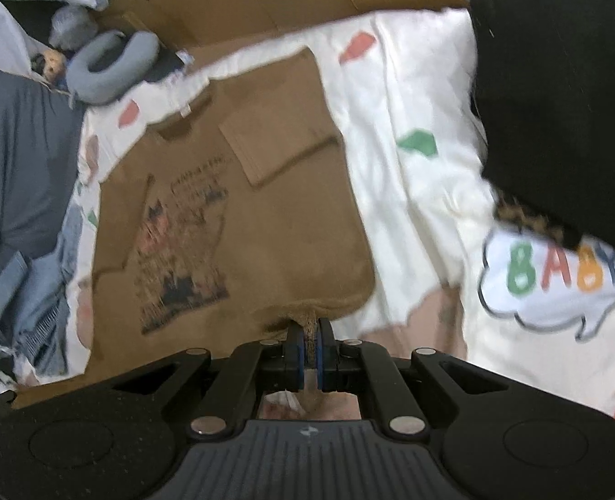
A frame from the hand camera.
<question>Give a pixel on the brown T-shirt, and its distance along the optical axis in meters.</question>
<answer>(268, 221), 0.42 metres</answer>
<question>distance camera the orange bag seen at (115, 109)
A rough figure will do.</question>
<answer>no orange bag in this image</answer>
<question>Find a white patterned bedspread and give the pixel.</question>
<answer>(410, 211)</answer>
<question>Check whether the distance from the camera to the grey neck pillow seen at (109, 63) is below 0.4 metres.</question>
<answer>no</answer>
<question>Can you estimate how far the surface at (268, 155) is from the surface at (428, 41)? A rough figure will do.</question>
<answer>0.28 metres</answer>
